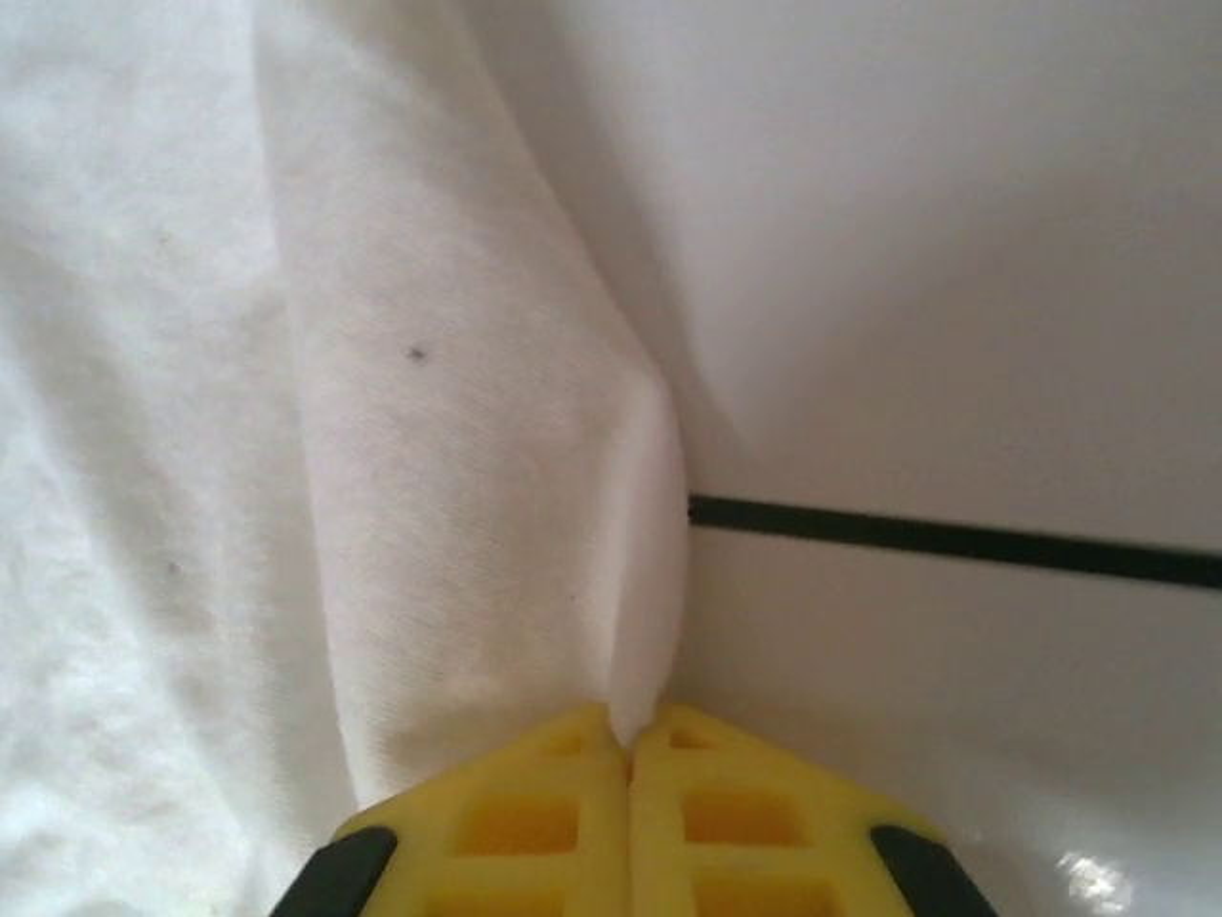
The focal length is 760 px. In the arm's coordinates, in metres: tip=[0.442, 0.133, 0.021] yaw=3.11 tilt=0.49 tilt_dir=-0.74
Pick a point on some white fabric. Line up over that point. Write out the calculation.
White fabric: at (340, 476)
Spot straight below the gripper: (646, 720)
Gap right in the image ~ -0.040 m
Gap up in the image ~ 0.032 m
Image right, in the arm's axes = (cos(yaw), sin(yaw)) = (cos(3.11), sin(3.11)) = (-1.000, 0.032)
Image up, in the arm's axes = (-sin(yaw), cos(yaw)) = (-0.032, -1.000)
Move = gap right * image right + gap up * image up = -0.040 * (-1.000, 0.032) + 0.032 * (-0.032, -1.000) = (0.039, -0.033) m
Target = tip + move = (0.442, 0.133) + (0.039, -0.033) = (0.481, 0.100) m
Distance to move = sqrt(0.039**2 + (-0.033)**2) = 0.051 m
Lined up before moving (within 0.02 m)? 0.051 >= 0.02, so no
